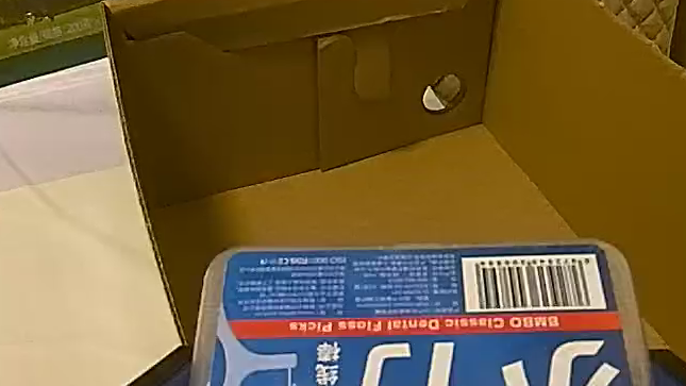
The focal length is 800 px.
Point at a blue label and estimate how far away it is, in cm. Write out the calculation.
Location: (370, 368)
Edges: (210, 373), (628, 360)
Size in pixels = sqrt((628 - 210)^2 + (373 - 360)^2) = 418 px
Real size ≈ 7.1 cm
Distance = focal length * real size / size in pixels = 800 * 7.1 / 418 = 13.6 cm
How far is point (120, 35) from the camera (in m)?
0.34
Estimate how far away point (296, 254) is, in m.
0.15
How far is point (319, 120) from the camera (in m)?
0.42
